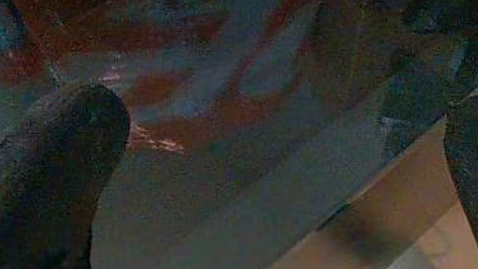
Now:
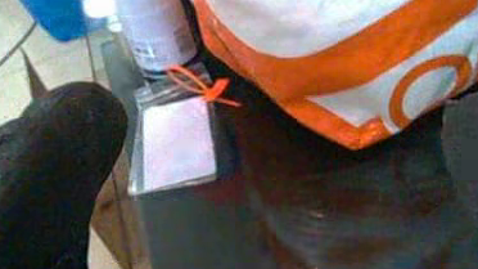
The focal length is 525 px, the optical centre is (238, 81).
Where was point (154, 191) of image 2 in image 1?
out of view
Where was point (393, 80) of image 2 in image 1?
out of view
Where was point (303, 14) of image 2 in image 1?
out of view
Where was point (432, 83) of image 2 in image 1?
out of view
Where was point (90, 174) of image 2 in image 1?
on the gripper
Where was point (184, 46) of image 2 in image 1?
out of view
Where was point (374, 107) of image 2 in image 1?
out of view
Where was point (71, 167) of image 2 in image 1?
on the gripper
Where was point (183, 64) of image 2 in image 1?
out of view
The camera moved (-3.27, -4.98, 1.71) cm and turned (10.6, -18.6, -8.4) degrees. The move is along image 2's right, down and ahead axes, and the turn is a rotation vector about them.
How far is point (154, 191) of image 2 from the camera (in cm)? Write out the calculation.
Same point in image 1: out of view, so can't triangulate
Estimated depth ~ 34.7 cm
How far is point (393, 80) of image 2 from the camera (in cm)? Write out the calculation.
Same point in image 1: out of view, so can't triangulate
Estimated depth ~ 29.8 cm
